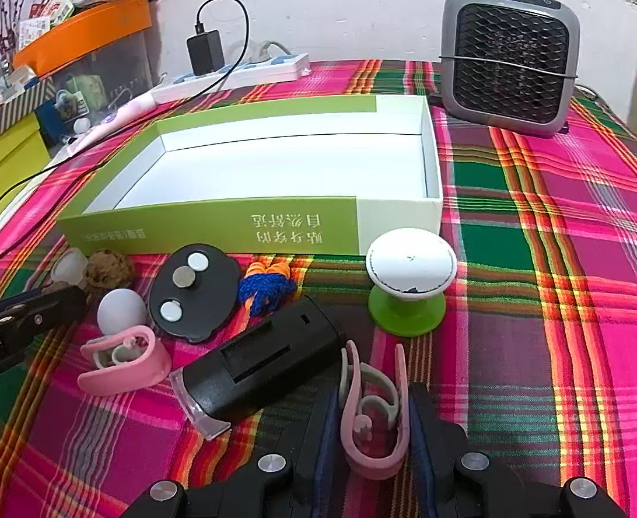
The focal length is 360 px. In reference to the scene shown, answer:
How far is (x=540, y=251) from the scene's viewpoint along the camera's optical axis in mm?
164

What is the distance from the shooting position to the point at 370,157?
0.249m

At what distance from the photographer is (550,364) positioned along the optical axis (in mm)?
119

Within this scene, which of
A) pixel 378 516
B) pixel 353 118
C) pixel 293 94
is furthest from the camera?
pixel 293 94

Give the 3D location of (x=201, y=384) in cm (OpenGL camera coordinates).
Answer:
(-4.2, -4.2, -11.5)

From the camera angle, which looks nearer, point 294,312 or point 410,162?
point 294,312

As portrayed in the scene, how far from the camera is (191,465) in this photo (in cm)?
11.1

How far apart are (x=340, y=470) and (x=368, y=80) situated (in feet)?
1.421

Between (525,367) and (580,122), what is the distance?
34.8 cm

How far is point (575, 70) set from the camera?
21.0 cm

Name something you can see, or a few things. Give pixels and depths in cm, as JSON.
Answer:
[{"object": "pink clip", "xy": [374, 426], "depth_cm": 11.3}]

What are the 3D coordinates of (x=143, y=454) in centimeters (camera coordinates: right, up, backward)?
(-7.3, -7.4, -11.6)

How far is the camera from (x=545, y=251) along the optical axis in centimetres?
16.4

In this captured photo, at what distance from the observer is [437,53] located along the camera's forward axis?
0.513 meters

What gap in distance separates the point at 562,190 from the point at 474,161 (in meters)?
0.067

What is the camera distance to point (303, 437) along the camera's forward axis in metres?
0.087

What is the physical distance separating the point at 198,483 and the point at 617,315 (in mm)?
199

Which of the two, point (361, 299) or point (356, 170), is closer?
point (361, 299)
